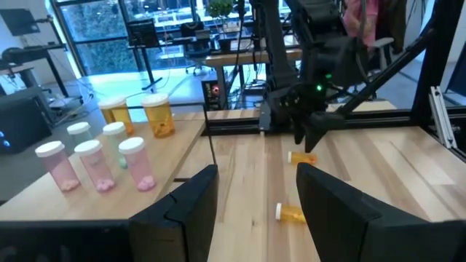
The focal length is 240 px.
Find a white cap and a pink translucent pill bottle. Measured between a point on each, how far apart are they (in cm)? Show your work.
White cap: pixel (52, 148), depth ~ 27.2 cm
Pink translucent pill bottle: pixel (88, 149), depth ~ 25.8 cm
Offset in the image plane ~ 5.1 cm
Depth offset = 27.2 - 25.8 = 1.4 cm
Straight-line distance = sqrt(offset in the image plane**2 + depth offset**2) = sqrt(5.1**2 + 1.4**2) = 5.3 cm
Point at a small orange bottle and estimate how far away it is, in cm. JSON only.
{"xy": [288, 213], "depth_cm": 39.2}
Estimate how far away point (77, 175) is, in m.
0.325
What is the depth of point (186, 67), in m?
4.385
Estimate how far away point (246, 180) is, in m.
0.506
